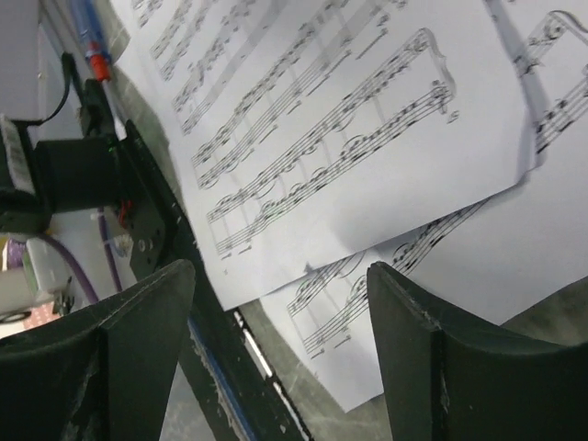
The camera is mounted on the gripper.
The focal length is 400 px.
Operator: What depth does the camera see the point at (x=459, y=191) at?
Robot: around 14.3 centimeters
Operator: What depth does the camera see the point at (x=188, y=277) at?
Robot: around 14.6 centimeters
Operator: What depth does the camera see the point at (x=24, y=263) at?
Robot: around 67.6 centimeters
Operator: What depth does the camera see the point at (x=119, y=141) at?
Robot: around 34.6 centimeters
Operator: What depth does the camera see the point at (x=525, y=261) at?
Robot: around 13.1 centimeters
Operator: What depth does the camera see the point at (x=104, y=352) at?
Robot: around 8.1 centimeters
